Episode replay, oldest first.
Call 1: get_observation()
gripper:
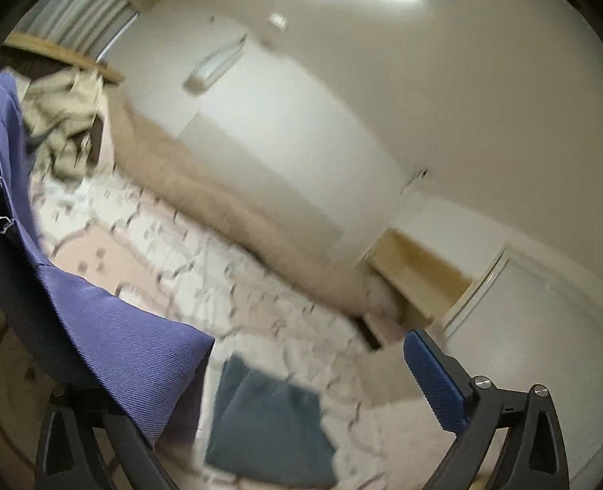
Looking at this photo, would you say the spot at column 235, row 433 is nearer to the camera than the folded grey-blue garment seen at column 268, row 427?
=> yes
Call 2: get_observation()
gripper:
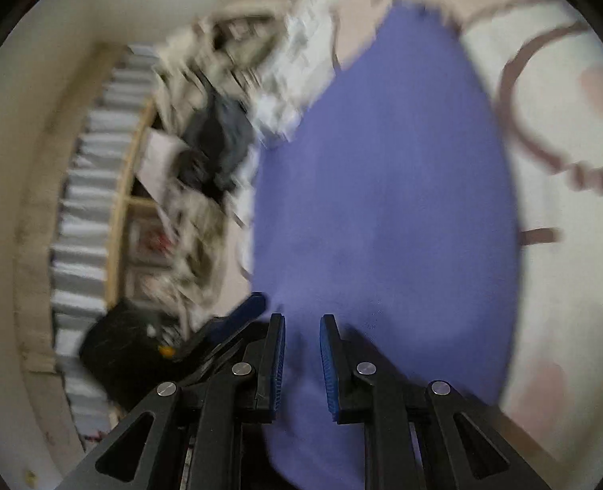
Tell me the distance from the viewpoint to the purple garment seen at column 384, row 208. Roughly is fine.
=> approximately 14 cm
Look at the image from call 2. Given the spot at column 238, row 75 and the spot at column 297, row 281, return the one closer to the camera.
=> the spot at column 297, row 281
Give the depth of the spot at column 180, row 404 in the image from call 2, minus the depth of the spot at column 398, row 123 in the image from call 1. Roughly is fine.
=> -105 cm
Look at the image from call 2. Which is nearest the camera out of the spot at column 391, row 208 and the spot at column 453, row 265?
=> the spot at column 453, row 265
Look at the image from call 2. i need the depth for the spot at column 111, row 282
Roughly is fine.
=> approximately 62 cm
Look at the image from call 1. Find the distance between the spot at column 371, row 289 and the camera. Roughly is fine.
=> approximately 147 cm
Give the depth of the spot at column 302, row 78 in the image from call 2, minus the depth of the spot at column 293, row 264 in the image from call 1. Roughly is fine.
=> -88 cm
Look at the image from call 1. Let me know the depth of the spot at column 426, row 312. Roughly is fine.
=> approximately 106 cm
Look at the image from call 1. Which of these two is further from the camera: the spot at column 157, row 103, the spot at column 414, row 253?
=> the spot at column 414, row 253
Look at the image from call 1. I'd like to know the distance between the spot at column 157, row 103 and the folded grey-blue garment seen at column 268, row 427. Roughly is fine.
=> approximately 151 cm
